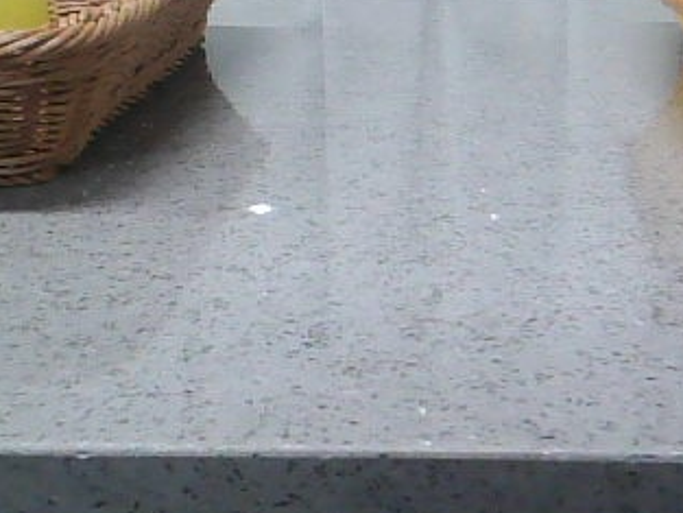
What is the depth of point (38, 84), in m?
0.37
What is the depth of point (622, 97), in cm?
86.6
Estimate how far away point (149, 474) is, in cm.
25.3
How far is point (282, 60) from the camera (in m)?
0.86
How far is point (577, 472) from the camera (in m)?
0.25
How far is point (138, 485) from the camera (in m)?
0.26
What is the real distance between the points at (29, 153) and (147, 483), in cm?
20.0
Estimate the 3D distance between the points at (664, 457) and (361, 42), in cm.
65.4
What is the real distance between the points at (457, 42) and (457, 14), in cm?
2.3
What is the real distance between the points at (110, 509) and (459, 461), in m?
0.09
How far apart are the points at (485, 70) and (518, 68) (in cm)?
2.9
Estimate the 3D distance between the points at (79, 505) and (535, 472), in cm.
10.9
